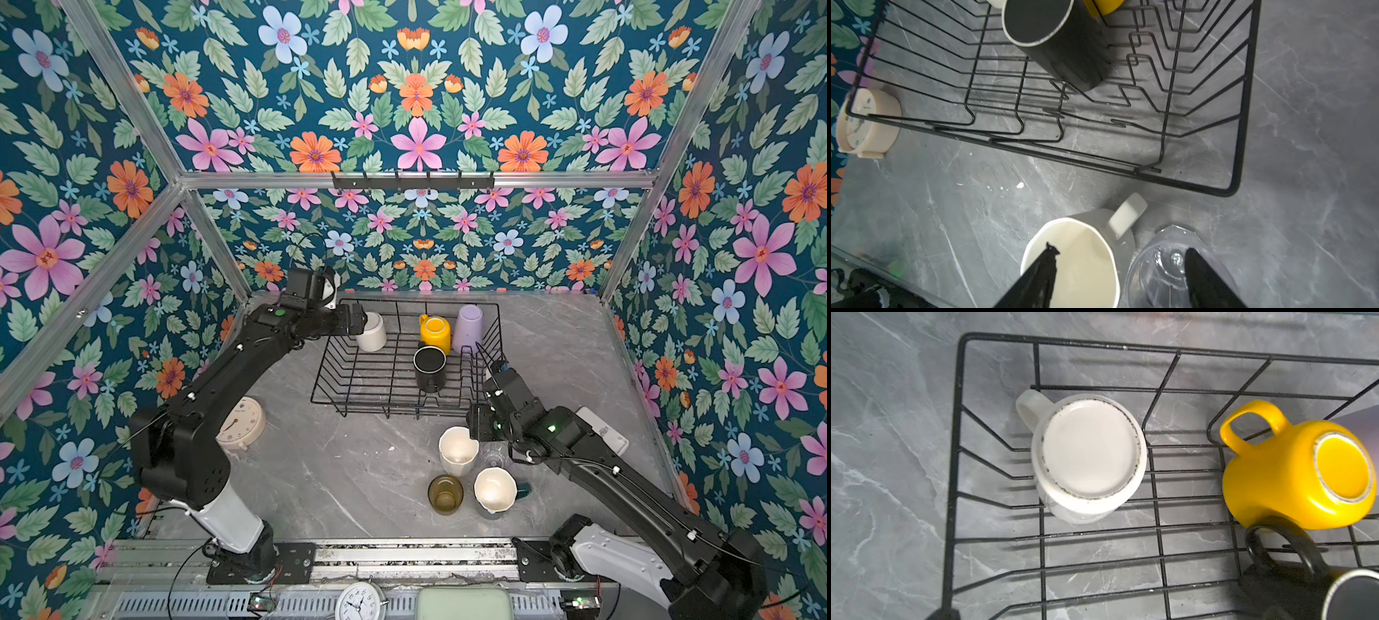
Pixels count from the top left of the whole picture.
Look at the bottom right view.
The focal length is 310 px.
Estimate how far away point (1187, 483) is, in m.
0.34
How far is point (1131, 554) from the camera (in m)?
0.31
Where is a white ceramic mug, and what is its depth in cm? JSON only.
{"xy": [1089, 452], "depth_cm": 21.4}
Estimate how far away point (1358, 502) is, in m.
0.22
